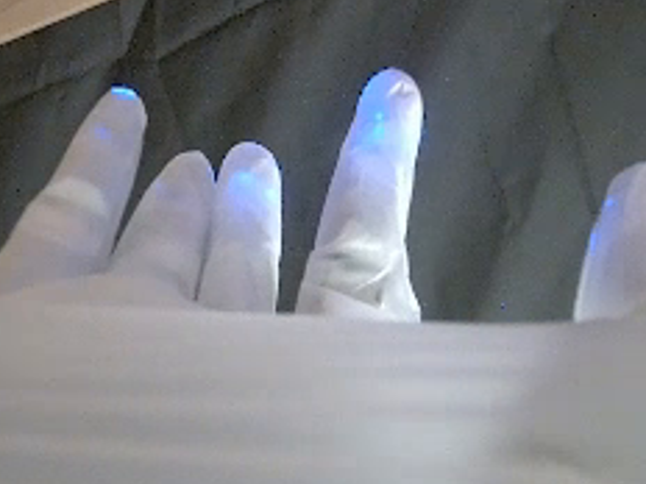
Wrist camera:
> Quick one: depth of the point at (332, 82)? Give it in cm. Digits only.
61.5
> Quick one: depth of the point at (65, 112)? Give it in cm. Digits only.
58.4
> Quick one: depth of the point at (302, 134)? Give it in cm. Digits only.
61.5
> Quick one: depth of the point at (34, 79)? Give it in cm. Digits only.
57.6
